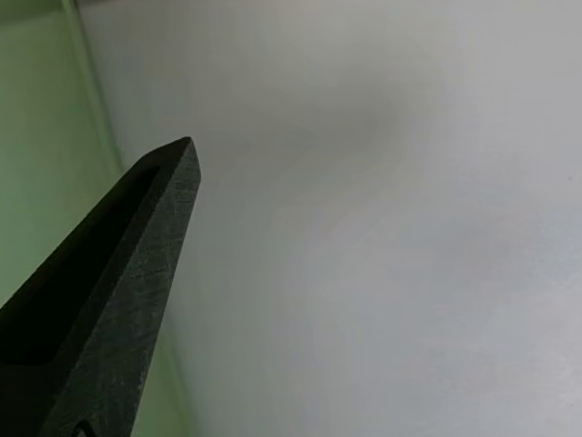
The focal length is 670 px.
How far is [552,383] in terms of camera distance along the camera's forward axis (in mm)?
283

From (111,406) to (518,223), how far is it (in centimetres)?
23.2

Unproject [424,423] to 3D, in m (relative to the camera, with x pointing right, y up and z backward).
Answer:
(0.060, -0.090, -0.293)

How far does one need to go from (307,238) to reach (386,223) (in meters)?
0.036

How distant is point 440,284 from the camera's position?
29.0cm

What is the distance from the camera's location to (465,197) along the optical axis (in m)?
0.287

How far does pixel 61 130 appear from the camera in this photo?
316mm

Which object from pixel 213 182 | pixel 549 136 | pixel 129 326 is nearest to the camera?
pixel 129 326

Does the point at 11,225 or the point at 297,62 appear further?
the point at 11,225

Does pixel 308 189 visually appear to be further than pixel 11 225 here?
No

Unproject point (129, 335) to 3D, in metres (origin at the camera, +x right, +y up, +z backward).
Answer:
(-0.021, -0.015, -0.092)

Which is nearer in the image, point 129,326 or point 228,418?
point 129,326

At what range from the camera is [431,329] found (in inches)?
11.47

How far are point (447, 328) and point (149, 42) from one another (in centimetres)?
18.4

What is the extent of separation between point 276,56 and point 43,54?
0.105 metres

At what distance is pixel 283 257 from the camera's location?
0.302 meters

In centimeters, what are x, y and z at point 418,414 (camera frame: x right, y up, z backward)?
(5.7, -8.7, -29.4)

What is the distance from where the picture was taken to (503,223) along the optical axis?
284mm

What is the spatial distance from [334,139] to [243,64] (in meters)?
0.053

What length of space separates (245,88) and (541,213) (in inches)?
5.60

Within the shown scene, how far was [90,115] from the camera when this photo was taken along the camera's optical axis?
1.030 feet

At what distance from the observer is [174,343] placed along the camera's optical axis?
1.025ft

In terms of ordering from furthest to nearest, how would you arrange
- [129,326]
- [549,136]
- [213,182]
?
[213,182] > [549,136] > [129,326]
